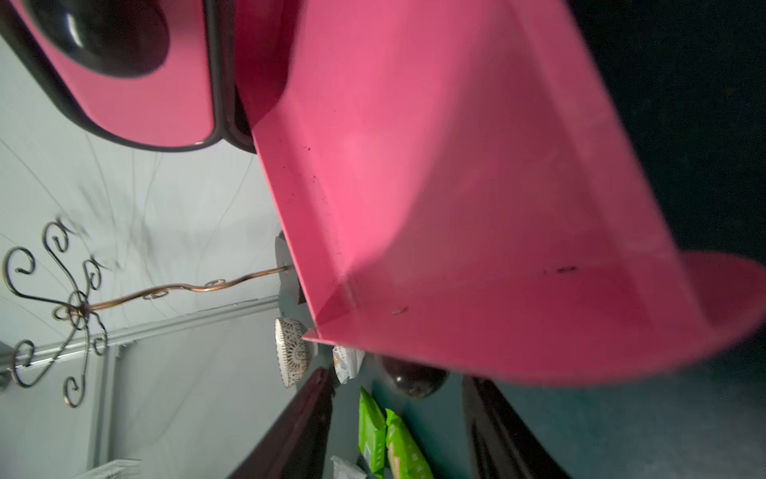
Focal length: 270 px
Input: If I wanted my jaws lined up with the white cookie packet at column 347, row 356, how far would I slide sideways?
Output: left: 5.2 centimeters
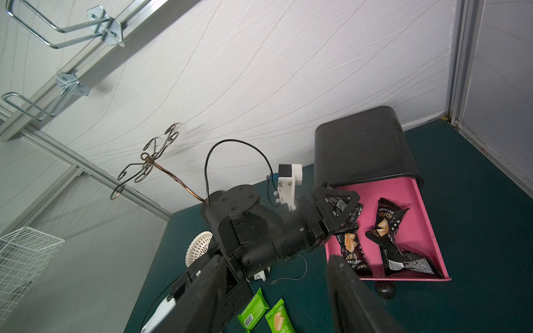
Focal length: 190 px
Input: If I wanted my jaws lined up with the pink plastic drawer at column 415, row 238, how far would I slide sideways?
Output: right: 24.6 centimeters
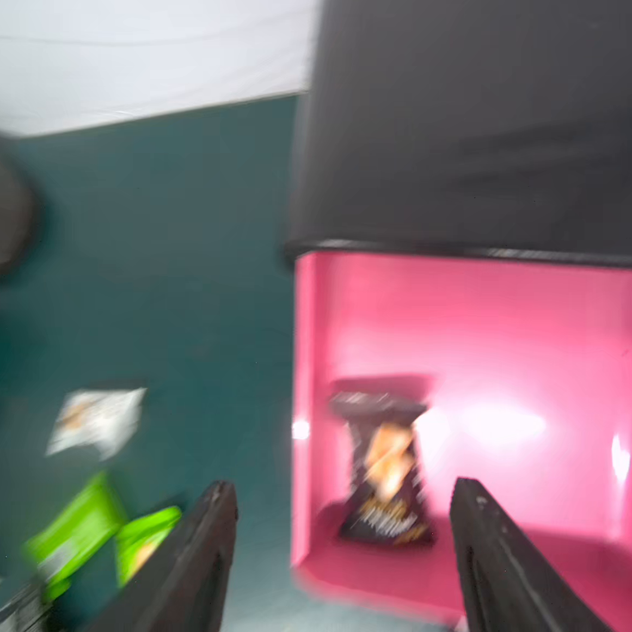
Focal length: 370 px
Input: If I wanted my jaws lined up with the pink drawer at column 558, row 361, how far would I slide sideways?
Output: right: 11.6 centimeters
